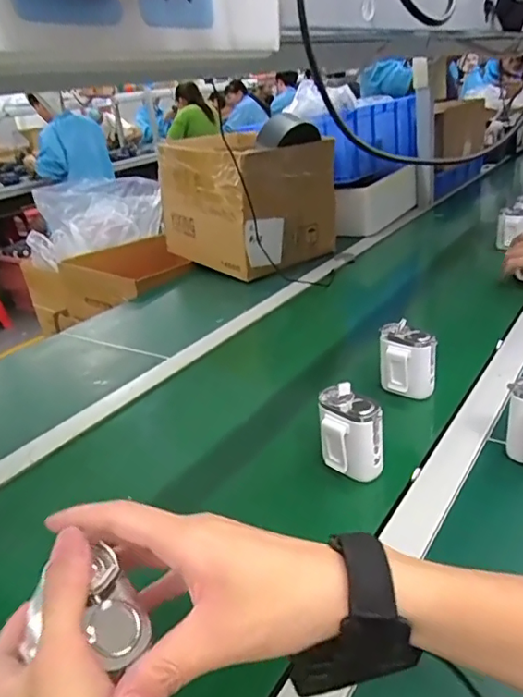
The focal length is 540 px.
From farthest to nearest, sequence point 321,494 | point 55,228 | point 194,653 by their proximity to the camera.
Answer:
point 55,228 > point 321,494 > point 194,653

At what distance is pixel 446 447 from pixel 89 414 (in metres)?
0.45

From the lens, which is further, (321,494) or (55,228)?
(55,228)

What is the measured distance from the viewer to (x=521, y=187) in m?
2.22

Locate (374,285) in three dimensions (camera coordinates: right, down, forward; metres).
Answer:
(0.271, -0.152, 1.297)

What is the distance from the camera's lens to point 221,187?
1122 mm

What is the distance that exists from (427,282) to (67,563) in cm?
110.1

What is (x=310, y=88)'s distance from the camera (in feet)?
4.15

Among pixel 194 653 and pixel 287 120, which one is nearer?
pixel 194 653

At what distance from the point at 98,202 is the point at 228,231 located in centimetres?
62.3

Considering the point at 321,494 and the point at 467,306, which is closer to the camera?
the point at 321,494

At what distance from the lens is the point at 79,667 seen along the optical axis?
0.782ft

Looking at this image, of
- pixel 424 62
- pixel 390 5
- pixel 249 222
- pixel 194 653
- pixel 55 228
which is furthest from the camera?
pixel 55 228

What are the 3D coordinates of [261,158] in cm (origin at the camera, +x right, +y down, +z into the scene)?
(-0.1, -37.8, 107.8)

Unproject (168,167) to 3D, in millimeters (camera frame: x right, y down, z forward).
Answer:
(-217, -422, 1264)

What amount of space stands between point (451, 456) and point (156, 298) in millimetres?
817

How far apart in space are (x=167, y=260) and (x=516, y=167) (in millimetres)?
1497

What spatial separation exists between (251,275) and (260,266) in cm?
3.1

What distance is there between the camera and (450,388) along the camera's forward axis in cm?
113.4

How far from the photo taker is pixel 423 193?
158.2 centimetres

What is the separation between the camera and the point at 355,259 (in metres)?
1.25

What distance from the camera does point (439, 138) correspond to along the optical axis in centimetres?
165.0

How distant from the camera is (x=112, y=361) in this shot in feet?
3.00
